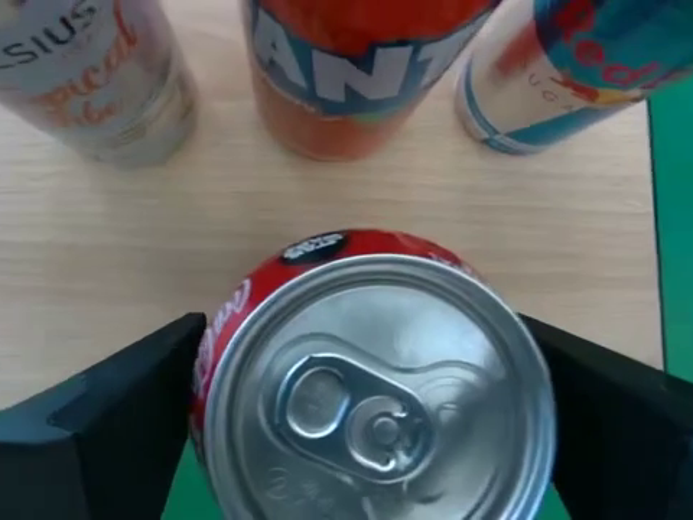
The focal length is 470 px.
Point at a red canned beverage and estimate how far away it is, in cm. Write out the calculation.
Position in the image: (374, 416)
Opposite edges: (195, 374), (547, 374)
Size in the image = 547 − 195 = 352 px
Physical size ≈ 6.2 cm
Depth = focal length × physical size ÷ size in the image = 470 × 6.2 ÷ 352 = 8.3 cm
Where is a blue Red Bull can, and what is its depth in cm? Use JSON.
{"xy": [573, 58], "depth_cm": 12.9}
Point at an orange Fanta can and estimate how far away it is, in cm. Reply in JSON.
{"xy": [352, 57], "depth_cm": 9.8}
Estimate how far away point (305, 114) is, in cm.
14.0
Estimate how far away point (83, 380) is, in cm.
7.1
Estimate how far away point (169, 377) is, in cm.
8.4
